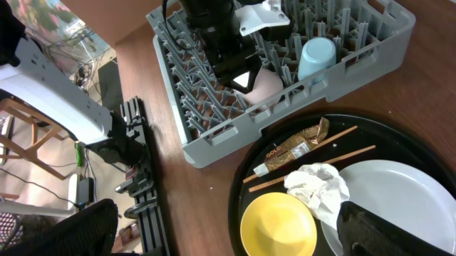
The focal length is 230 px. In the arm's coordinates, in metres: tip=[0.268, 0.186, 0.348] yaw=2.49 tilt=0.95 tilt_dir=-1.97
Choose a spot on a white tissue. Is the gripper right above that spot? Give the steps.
White tissue: at (315, 185)
Going straight down, the gripper lands at: (294, 239)
Error right in the picture: about 0.046 m
Error up in the picture: about 0.078 m
Picture right, in the arm's axes = (cos(yaw), sin(yaw)) = (cos(2.49), sin(2.49)) = (-0.795, 0.606)
Picture up, in the arm's axes = (-sin(yaw), cos(yaw)) = (-0.606, -0.795)
Move = error right * picture right + error up * picture up = 0.046 * (-0.795, 0.606) + 0.078 * (-0.606, -0.795) = (-0.084, -0.034) m
New position = tip + move = (0.268, 0.186) + (-0.084, -0.034) = (0.184, 0.152) m
Distance to move = sqrt((-0.084)^2 + (-0.034)^2) = 0.091 m
Lined up (within 0.02 m)? 0.091 >= 0.02, so no
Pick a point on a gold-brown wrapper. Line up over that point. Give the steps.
Gold-brown wrapper: at (311, 136)
Going straight down, the gripper lands at: (294, 239)
Error right in the picture: about 0.053 m
Error up in the picture: about 0.178 m
Picture right, in the arm's axes = (cos(yaw), sin(yaw)) = (cos(2.49), sin(2.49)) = (-0.795, 0.606)
Picture up, in the arm's axes = (-sin(yaw), cos(yaw)) = (-0.606, -0.795)
Move = error right * picture right + error up * picture up = 0.053 * (-0.795, 0.606) + 0.178 * (-0.606, -0.795) = (-0.150, -0.109) m
New position = tip + move = (0.268, 0.186) + (-0.150, -0.109) = (0.118, 0.077) m
Distance to move = sqrt((-0.150)^2 + (-0.109)^2) = 0.185 m
Lined up already (within 0.02 m)? 0.185 >= 0.02, so no
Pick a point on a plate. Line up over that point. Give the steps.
Plate: at (393, 189)
Going straight down, the gripper lands at: (294, 239)
Error right in the picture: about 0.164 m
Error up in the picture: about 0.072 m
Picture right, in the arm's axes = (cos(yaw), sin(yaw)) = (cos(2.49), sin(2.49)) = (-0.795, 0.606)
Picture up, in the arm's axes = (-sin(yaw), cos(yaw)) = (-0.606, -0.795)
Move = error right * picture right + error up * picture up = 0.164 * (-0.795, 0.606) + 0.072 * (-0.606, -0.795) = (-0.174, 0.042) m
New position = tip + move = (0.268, 0.186) + (-0.174, 0.042) = (0.094, 0.228) m
Distance to move = sqrt((-0.174)^2 + 0.042^2) = 0.179 m
Lined up already (within 0.02 m)? 0.179 >= 0.02, so no
